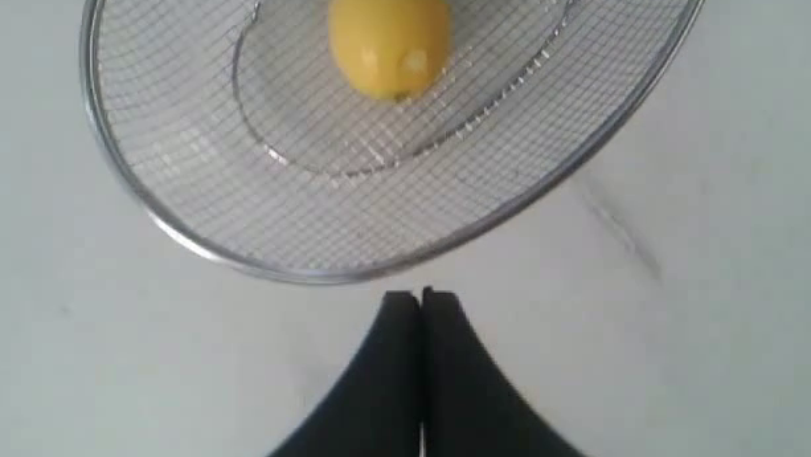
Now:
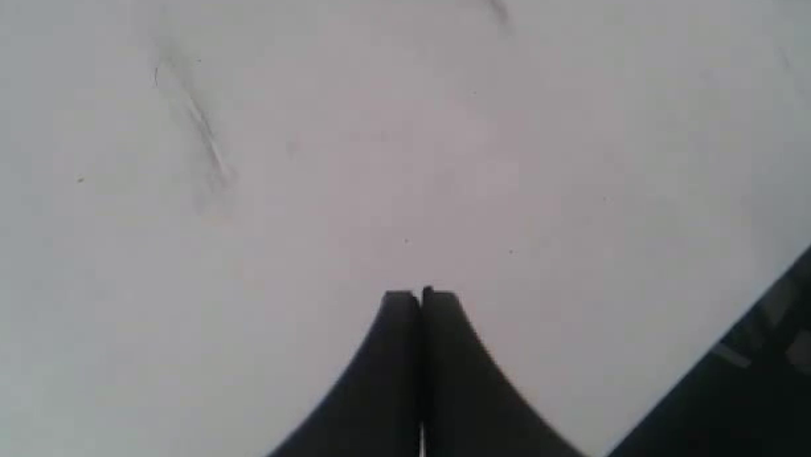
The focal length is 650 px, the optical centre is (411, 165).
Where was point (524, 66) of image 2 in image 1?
[682, 326]
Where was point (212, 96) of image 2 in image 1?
hidden
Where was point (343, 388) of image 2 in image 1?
on the gripper
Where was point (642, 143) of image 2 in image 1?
out of view
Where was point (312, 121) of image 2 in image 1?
hidden
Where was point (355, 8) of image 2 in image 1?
[495, 289]
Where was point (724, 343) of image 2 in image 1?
out of view
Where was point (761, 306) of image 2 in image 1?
out of view
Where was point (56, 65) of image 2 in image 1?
[207, 411]
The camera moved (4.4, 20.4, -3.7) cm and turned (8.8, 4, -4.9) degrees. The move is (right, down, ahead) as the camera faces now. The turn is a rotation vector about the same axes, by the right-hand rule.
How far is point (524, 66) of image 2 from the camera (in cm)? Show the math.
In image 1: (682, 326)
Lens distortion: small
With the camera's turn undone = (682, 326) rotated by (-8.8, -4, 4.9) degrees = (624, 453)
Parallax in y = 453 - 66 = 387 px
Pixels from centre = 453 - 165 = 288 px
Depth = (focal length * move down - pixels from centre * move ahead) / parallax = (650 * 20.4 - 288 * (-3.7)) / 387 = (13260 - (-1065.6)) / 387 = 14325.6 / 387 = 37.0 cm
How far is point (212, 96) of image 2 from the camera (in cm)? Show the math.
In image 1: hidden, so can't triangulate
Depth: about 33.5 cm
